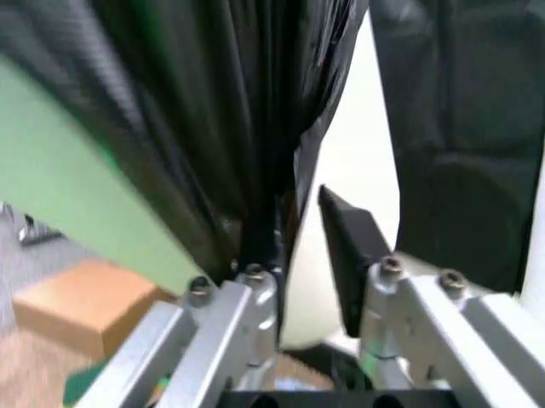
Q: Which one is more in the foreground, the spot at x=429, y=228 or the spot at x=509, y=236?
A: The spot at x=509, y=236 is closest.
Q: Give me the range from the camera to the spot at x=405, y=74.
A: It's about 0.345 meters away.
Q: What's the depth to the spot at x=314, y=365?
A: Approximately 0.525 meters.
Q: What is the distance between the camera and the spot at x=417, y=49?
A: It's about 0.334 meters away.
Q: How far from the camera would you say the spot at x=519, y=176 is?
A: The camera is 0.292 meters from the spot at x=519, y=176.
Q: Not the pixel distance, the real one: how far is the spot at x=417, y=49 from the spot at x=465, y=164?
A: About 0.117 meters apart.
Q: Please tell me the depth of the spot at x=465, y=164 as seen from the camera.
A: Roughly 0.322 meters from the viewpoint.
